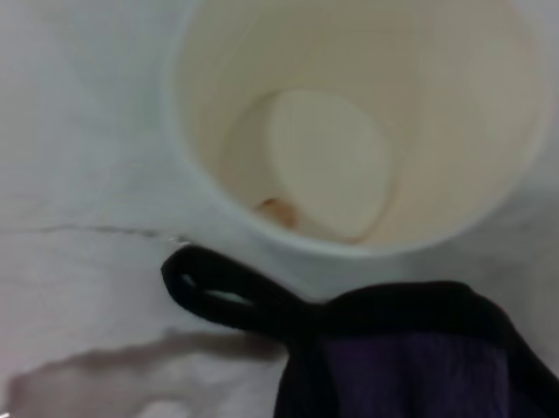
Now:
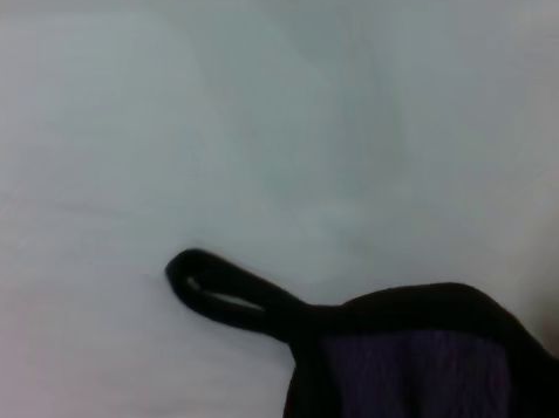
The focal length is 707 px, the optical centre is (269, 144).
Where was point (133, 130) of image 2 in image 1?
out of view
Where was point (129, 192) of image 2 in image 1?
out of view
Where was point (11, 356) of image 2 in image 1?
out of view
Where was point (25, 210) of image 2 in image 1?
out of view
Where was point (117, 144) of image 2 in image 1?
out of view
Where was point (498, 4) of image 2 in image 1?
out of view
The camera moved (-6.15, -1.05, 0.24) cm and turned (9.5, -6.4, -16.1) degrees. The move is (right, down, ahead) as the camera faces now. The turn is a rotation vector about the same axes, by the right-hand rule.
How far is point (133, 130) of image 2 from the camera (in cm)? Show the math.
Same point in image 1: out of view, so can't triangulate
Depth by eye ≈ 23.0 cm
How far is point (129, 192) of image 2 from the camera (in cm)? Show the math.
Same point in image 1: out of view, so can't triangulate
Depth by eye ≈ 22.2 cm
